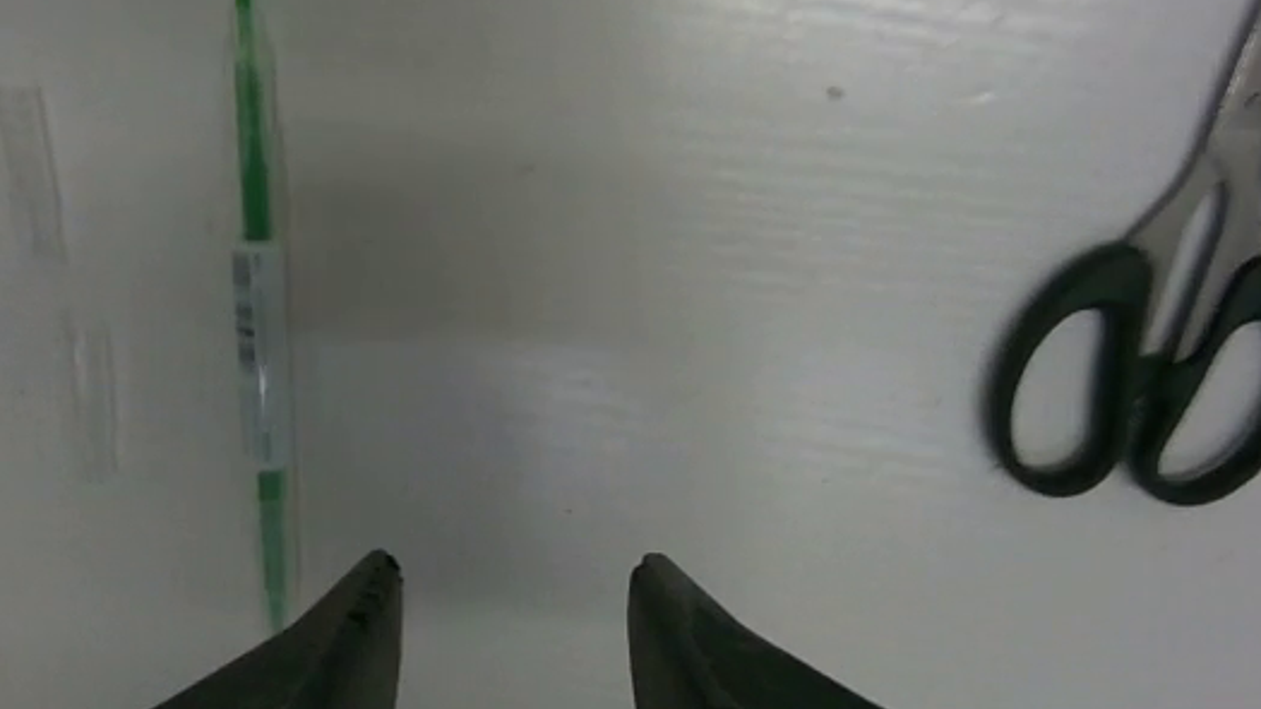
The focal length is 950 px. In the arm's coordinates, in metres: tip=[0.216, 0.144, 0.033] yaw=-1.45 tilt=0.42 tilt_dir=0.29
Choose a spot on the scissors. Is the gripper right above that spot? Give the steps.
Scissors: pixel (1146, 376)
Where the gripper would land: (534, 436)
Gap right in the picture ≈ 0.120 m
Gap up in the picture ≈ 0.015 m
Picture right, in the arm's axes = (cos(yaw), sin(yaw)) = (cos(-1.45), sin(-1.45)) = (0.121, -0.993)
Picture up, in the arm's axes = (-sin(yaw), cos(yaw)) = (0.993, 0.121)
Move = gap right × picture right + gap up × picture up = 0.120 × (0.121, -0.993) + 0.015 × (0.993, 0.121) = (0.029, -0.117) m
Goal = tip + move = (0.216, 0.144) + (0.029, -0.117) = (0.245, 0.027) m
Length of the move = √(0.029² + (-0.117)²) = 0.121 m
Lined up (within 0.02 m)? 0.121 ≥ 0.02, so no
